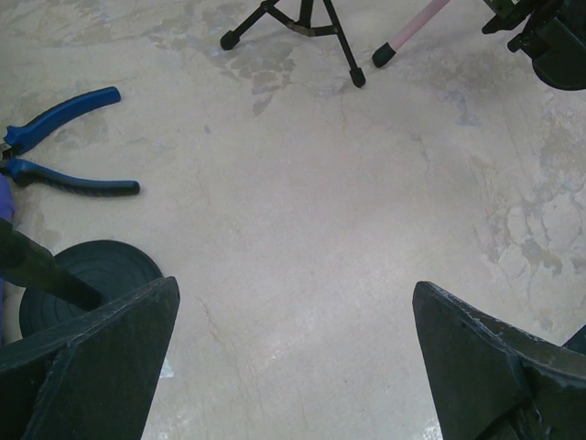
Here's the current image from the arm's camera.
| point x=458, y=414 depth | 3.9 inches |
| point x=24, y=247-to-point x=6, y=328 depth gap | 4.5 inches |
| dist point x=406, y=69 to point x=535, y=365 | 18.6 inches |
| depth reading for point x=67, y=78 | 16.7 inches |
